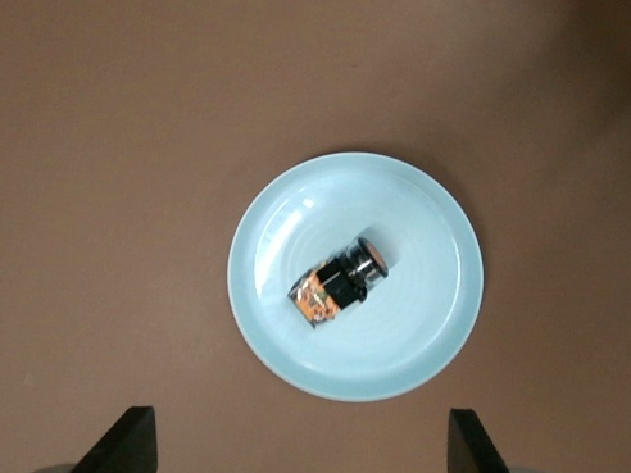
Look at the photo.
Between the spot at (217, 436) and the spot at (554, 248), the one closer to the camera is the spot at (554, 248).
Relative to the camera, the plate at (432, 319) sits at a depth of 37.1cm.
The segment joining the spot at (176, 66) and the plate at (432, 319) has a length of 26.7cm.
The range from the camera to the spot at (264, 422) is 40.6cm.
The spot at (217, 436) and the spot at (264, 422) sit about 4.3cm from each other.
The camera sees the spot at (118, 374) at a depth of 41.4cm.
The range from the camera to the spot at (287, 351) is 38.5cm.
